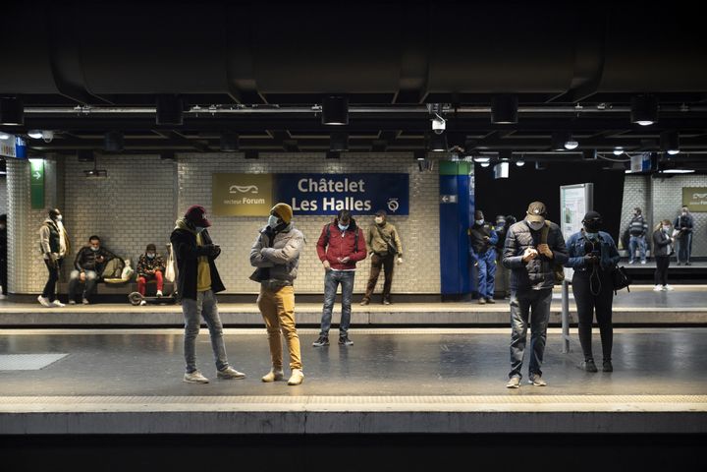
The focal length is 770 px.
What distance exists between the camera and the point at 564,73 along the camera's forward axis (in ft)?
17.7

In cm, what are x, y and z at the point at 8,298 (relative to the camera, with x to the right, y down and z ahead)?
(-735, 133, 1644)

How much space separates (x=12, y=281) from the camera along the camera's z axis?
16.2m

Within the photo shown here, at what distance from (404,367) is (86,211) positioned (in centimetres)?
978

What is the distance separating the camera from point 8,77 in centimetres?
540

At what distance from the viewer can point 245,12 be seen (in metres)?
5.27

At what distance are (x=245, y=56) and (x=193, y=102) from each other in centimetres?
135

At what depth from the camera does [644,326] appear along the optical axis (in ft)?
43.8

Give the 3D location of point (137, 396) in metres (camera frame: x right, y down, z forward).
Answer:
(-2.01, 1.50, 7.20)

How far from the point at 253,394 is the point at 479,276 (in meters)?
8.99

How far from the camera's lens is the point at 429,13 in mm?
5188

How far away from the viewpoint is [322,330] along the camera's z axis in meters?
10.5

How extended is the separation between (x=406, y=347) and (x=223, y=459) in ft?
14.4

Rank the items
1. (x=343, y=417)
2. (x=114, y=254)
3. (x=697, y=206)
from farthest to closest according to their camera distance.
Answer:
(x=697, y=206) > (x=114, y=254) > (x=343, y=417)

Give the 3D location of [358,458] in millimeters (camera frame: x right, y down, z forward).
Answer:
(47, 1925, 6680)

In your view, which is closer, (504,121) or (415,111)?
(504,121)

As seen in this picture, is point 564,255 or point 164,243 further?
point 164,243

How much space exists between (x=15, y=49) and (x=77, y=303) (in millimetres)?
11127

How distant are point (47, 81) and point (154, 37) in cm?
88

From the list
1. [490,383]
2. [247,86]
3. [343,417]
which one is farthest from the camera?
[490,383]

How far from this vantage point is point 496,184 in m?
24.8

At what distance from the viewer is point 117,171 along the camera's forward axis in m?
16.4

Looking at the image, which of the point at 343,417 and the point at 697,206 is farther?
the point at 697,206
